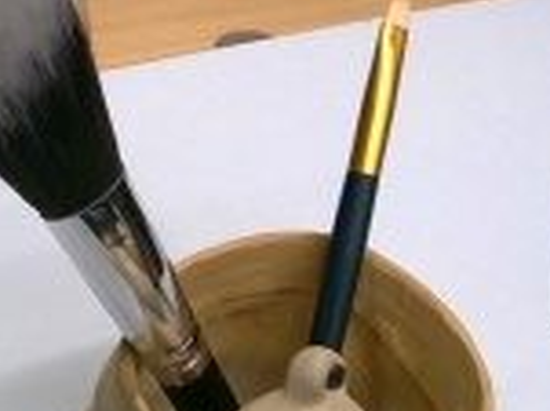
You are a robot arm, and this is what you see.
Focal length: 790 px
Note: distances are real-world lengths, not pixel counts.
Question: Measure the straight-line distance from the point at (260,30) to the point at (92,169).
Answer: I'd say 33.6 centimetres.

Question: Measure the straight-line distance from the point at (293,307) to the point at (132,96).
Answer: I'd say 17.1 centimetres.

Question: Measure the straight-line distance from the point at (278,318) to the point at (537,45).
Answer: I'd say 33.1 centimetres.

